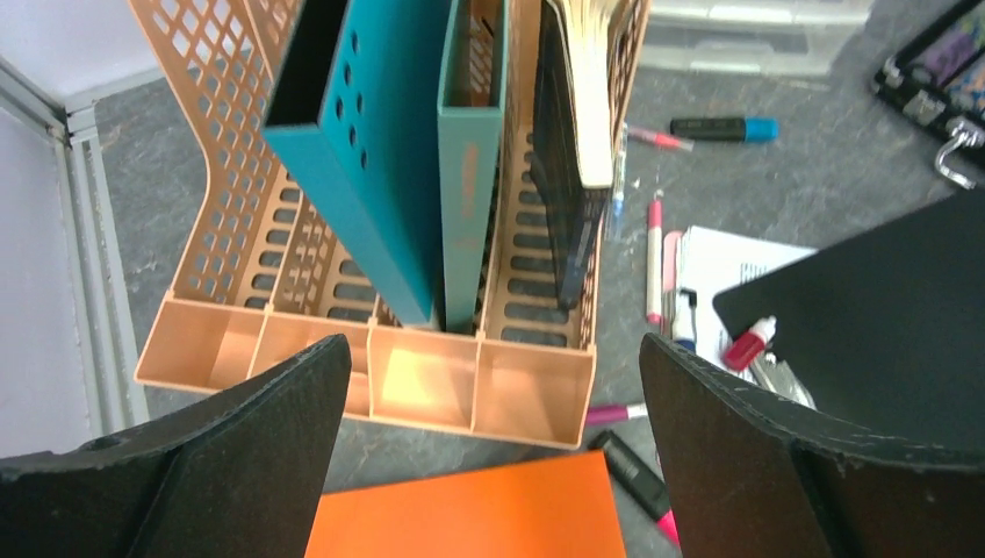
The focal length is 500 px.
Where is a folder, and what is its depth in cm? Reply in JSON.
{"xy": [877, 302], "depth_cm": 45.2}
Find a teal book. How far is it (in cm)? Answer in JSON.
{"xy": [466, 116], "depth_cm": 16.4}
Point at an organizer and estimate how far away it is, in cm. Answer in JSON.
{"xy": [518, 398], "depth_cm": 42.8}
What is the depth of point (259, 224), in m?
0.490
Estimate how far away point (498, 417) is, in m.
0.421
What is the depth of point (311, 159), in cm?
17.5
